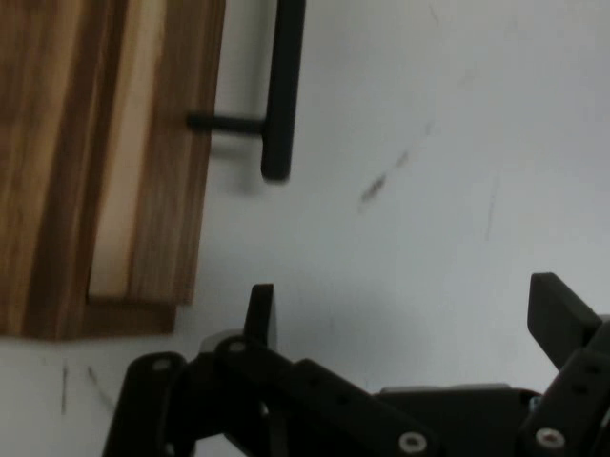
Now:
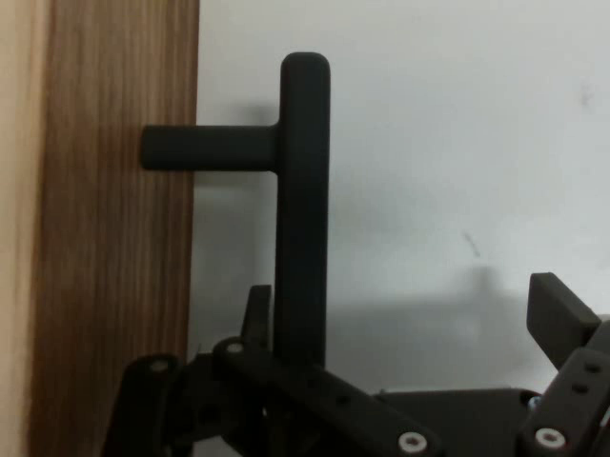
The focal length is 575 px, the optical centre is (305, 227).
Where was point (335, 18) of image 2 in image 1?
out of view
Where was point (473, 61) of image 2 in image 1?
out of view
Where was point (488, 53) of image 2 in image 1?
out of view
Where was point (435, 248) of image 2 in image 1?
[415, 24]
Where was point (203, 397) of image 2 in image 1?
moved
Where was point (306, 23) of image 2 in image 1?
out of view
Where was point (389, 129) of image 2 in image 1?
out of view
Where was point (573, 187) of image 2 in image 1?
out of view
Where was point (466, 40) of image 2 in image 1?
out of view
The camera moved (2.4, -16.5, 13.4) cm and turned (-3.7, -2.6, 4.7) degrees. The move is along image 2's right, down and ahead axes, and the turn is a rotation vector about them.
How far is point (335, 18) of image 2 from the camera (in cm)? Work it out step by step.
Same point in image 1: out of view, so can't triangulate
Depth ~ 23.2 cm
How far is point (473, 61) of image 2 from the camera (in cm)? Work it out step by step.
Same point in image 1: out of view, so can't triangulate
Depth ~ 22.4 cm
